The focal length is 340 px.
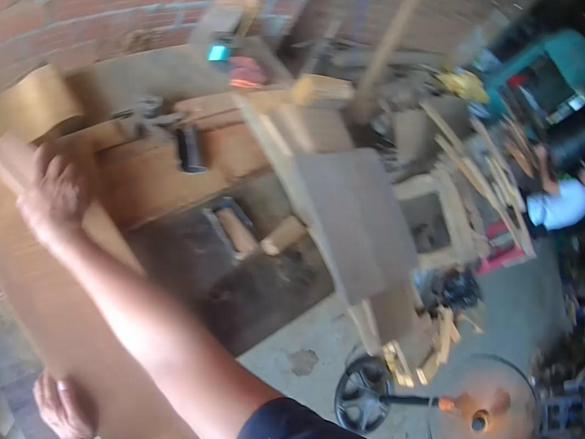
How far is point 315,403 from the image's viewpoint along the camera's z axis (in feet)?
4.40

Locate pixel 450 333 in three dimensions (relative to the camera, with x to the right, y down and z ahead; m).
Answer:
(1.002, 0.638, 1.831)

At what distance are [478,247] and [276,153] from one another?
4.123ft

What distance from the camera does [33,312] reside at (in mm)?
338

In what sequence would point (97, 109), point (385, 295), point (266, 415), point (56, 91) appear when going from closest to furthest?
point (266, 415) → point (56, 91) → point (97, 109) → point (385, 295)

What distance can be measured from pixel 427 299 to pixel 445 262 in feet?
1.16

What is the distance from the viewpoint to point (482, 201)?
4.665 feet

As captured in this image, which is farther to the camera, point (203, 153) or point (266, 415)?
point (203, 153)

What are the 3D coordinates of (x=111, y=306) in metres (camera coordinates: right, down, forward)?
(-0.180, 0.086, 0.297)

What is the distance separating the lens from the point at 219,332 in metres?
0.53

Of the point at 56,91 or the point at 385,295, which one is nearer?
the point at 56,91

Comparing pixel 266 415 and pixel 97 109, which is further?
pixel 97 109

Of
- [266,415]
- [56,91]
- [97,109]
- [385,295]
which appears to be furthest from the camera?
[385,295]

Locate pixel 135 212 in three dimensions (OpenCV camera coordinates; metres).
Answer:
(-0.260, -0.015, 0.523)

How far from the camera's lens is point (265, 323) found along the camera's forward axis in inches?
22.34

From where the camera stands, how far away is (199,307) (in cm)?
52.9

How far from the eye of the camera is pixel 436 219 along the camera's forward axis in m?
2.19

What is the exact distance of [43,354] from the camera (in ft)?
1.10

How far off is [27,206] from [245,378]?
35.7 cm

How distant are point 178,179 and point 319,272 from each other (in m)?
0.32

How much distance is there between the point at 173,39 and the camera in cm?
105.8

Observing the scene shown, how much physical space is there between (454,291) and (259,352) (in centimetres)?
135.8

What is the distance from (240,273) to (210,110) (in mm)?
335
